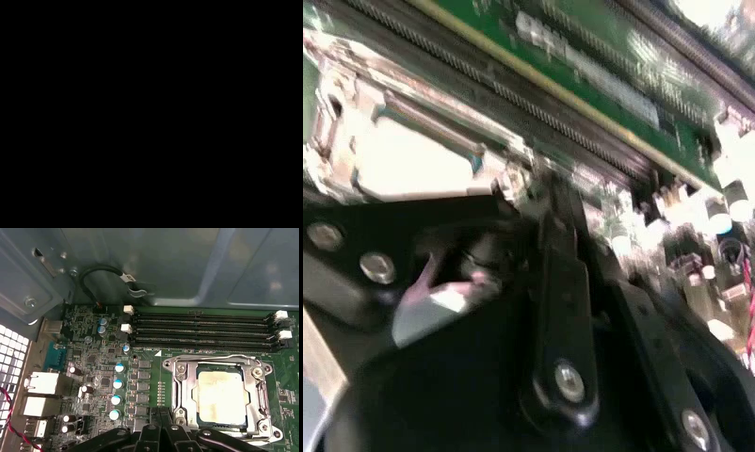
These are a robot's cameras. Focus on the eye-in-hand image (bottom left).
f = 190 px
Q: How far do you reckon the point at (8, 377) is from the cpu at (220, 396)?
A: 16.7 centimetres
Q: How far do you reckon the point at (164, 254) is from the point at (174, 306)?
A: 7.1 centimetres
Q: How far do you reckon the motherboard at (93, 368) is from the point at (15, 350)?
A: 6.6 centimetres
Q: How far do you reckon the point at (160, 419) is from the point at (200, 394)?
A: 4.8 centimetres
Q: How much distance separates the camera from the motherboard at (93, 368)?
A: 18.0 centimetres
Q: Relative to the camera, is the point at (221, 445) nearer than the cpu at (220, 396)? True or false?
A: True
